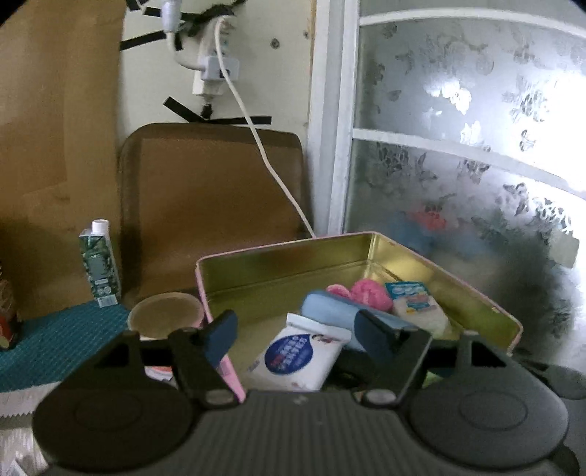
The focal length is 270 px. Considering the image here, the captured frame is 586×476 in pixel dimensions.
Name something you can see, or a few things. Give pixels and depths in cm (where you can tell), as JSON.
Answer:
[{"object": "small white-and-blue pack", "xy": [418, 304], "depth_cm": 31.9}, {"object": "paper cup", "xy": [165, 315], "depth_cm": 25.4}, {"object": "blue circle", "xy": [300, 357], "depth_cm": 24.5}, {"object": "white cap", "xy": [100, 227], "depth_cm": 31.8}, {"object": "brown board", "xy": [212, 205], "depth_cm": 45.8}, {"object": "white cable", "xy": [267, 162]}]

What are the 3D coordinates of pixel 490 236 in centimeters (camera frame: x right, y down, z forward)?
(32.3, -1.7, 38.2)

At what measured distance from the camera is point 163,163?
1.271ft

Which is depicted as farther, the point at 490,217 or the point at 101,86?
the point at 490,217

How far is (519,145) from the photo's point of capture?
300 mm

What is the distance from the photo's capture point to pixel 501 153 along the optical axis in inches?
13.00

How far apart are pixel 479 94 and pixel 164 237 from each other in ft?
1.950

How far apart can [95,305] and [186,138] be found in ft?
1.032

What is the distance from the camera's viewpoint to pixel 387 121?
486mm

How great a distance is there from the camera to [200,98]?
40.1 cm

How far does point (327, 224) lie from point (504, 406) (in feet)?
2.080

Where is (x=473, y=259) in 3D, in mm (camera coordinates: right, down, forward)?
(309, 22, 417)

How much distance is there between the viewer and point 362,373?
237mm

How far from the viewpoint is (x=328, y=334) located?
280 millimetres

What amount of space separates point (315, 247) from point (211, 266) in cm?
16.2

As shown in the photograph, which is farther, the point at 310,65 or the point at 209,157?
the point at 310,65

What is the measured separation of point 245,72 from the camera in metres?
0.441

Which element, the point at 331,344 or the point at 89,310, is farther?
the point at 89,310
